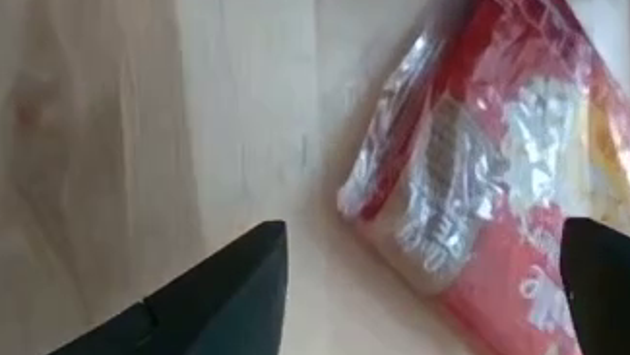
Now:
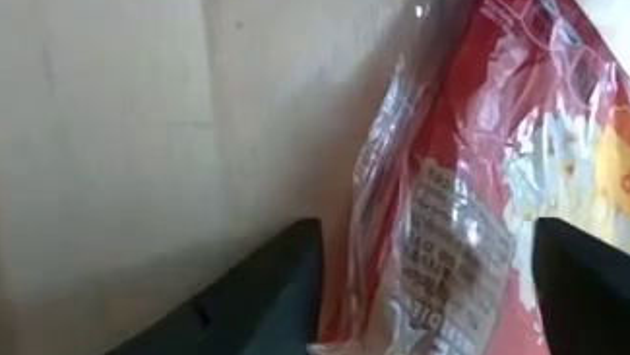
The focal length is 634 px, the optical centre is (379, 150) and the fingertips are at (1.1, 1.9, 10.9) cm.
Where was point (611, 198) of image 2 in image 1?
[586, 150]
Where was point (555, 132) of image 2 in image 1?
[544, 91]
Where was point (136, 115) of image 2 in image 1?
[273, 52]
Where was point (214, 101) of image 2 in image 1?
[317, 46]
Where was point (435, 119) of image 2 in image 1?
[451, 65]
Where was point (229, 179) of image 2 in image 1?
[324, 99]
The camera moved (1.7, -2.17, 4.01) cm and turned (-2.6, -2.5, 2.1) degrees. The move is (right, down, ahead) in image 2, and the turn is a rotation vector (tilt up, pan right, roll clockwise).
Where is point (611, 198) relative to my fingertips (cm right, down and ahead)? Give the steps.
In image 1: (586, 150)
Lens distortion: small
Without the rotation = (586, 150) rotated by (2.6, 2.5, -2.1) degrees = (617, 113)
Parallax in y = 113 - 198 = -85 px
Pixels from centre = 113 - 150 = -37 px
Depth = (focal length * move down - pixels from centre * move ahead) / parallax = (634 * (-2.17) - (-37) * 4.01) / (-85) = (-1375.78 - (-148.37)) / (-85) = -1227.41 / (-85) = 14.4 cm
Right of the camera = (x - centre x) * depth / focal length = (611 - 379) * 14.4 / 634 = 5.3 cm
Down from the camera = (y - centre y) * depth / focal length = (198 - 150) * 14.4 / 634 = 1.1 cm
From the fingertips = (right, down, depth) - fingertips = (5.3, 1.1, 14.4) - (1.1, 1.9, 10.9) = (4.2, -0.8, 3.5) cm
Is that point where the fingertips would close? no
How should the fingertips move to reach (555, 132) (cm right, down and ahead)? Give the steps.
In image 1: (544, 91)
Lens distortion: small
Without the rotation = (544, 91) rotated by (2.6, 2.5, -2.1) degrees = (572, 54)
Parallax in y = 54 - 132 = -78 px
Pixels from centre = 54 - 150 = -96 px
Depth = (focal length * move down - pixels from centre * move ahead) / parallax = (634 * (-2.17) - (-96) * 4.01) / (-78) = (-1375.78 - (-384.96)) / (-78) = -990.82 / (-78) = 12.7 cm
Right of the camera = (x - centre x) * depth / focal length = (555 - 379) * 12.7 / 634 = 3.5 cm
Down from the camera = (y - centre y) * depth / focal length = (132 - 150) * 12.7 / 634 = -0.4 cm
From the fingertips = (right, down, depth) - fingertips = (3.5, -0.4, 12.7) - (1.1, 1.9, 10.9) = (2.4, -2.3, 1.8) cm
Is that point where the fingertips would close? no
